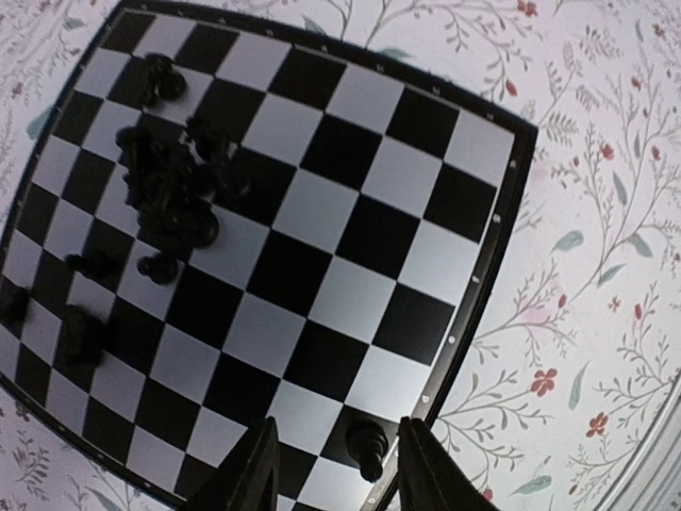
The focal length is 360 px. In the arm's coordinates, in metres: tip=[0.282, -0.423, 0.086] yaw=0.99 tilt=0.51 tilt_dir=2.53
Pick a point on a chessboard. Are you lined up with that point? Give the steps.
Chessboard: at (325, 313)
Spot straight below the gripper: (336, 371)
Gap right in the picture ~ -0.005 m
Gap up in the picture ~ 0.028 m
Picture right, in the arm's axes = (cos(yaw), sin(yaw)) = (cos(0.99), sin(0.99)) = (0.549, 0.836)
Picture up, in the arm's axes = (-sin(yaw), cos(yaw)) = (-0.836, 0.549)
Move = gap right * picture right + gap up * picture up = -0.005 * (0.549, 0.836) + 0.028 * (-0.836, 0.549) = (-0.026, 0.011) m
Goal = tip + move = (0.282, -0.423) + (-0.026, 0.011) = (0.256, -0.412) m
Distance to move = sqrt((-0.026)**2 + 0.011**2) = 0.028 m
Lined up (within 0.02 m)? 0.028 >= 0.02, so no
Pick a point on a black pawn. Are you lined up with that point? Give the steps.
Black pawn: at (162, 268)
Spot straight below the gripper: (336, 371)
Gap right in the picture ~ -0.083 m
Gap up in the picture ~ 0.047 m
Picture right, in the arm's axes = (cos(yaw), sin(yaw)) = (cos(0.99), sin(0.99)) = (0.549, 0.836)
Picture up, in the arm's axes = (-sin(yaw), cos(yaw)) = (-0.836, 0.549)
Move = gap right * picture right + gap up * picture up = -0.083 * (0.549, 0.836) + 0.047 * (-0.836, 0.549) = (-0.085, -0.044) m
Goal = tip + move = (0.282, -0.423) + (-0.085, -0.044) = (0.197, -0.467) m
Distance to move = sqrt((-0.085)**2 + (-0.044)**2) = 0.096 m
Lined up (within 0.02 m)? 0.096 >= 0.02, so no
